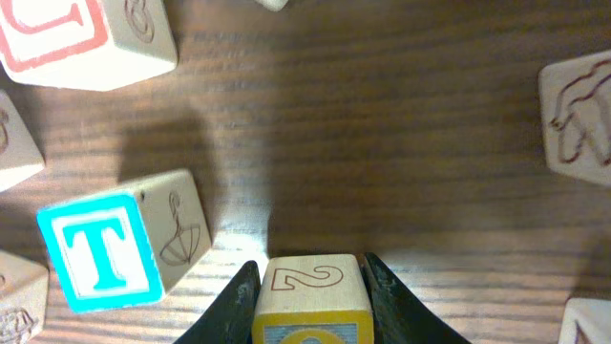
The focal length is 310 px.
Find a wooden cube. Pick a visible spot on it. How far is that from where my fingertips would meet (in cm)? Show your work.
Where the fingertips would meet: at (301, 284), depth ≈ 9.5 cm
Wooden cube: at (312, 302), depth ≈ 7.5 cm
Ahead = object depth − fingertip depth = 7.5 − 9.5 = -2.0 cm
Right of the fingertips ≈ 0.3 cm
Down from the fingertips ≈ -0.3 cm
Distance = √(ahead² + right² + down²) = √((-2.0)² + 0.3² + (-0.3)²) = 2.0 cm
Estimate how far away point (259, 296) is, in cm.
8.2
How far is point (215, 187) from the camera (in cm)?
10.5
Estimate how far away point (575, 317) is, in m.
0.091
